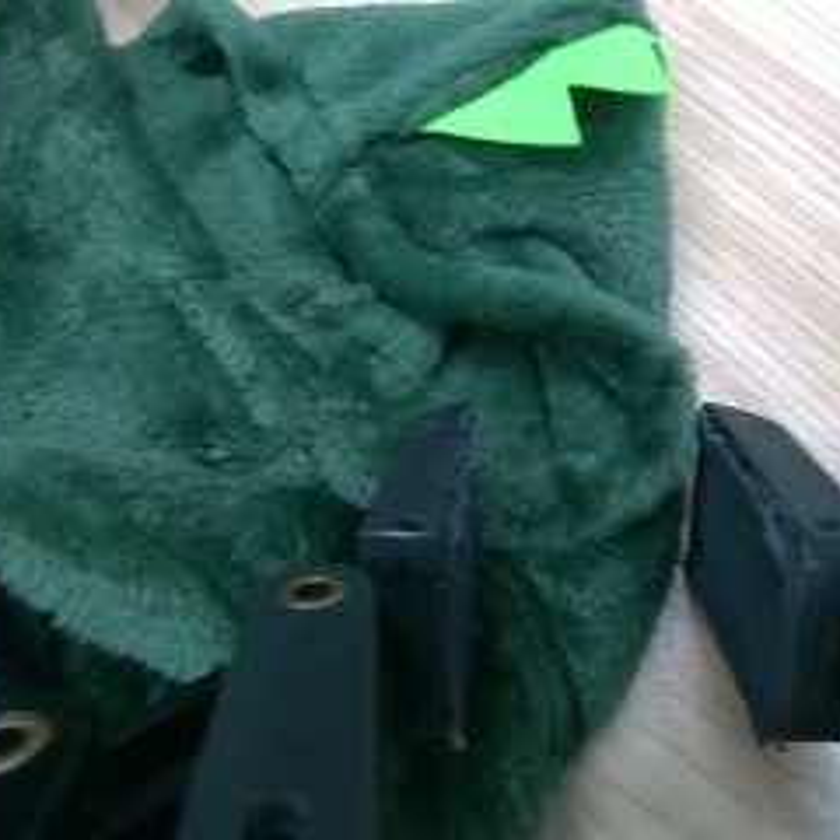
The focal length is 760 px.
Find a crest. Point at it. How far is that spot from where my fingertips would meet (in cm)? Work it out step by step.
Where the fingertips would meet: at (584, 463), depth ≈ 11.2 cm
Crest: at (554, 89), depth ≈ 10.1 cm
Forward = object depth - fingertip depth = 10.1 - 11.2 = -1.1 cm
Right of the fingertips ≈ -0.5 cm
Down from the fingertips ≈ -5.1 cm
Total distance = sqrt(forward^2 + right^2 + down^2) = sqrt((-1.1)^2 + (-0.5)^2 + (-5.1)^2) = 5.2 cm
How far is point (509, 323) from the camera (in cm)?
9.7
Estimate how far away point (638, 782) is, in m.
0.099
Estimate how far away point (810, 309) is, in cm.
12.3
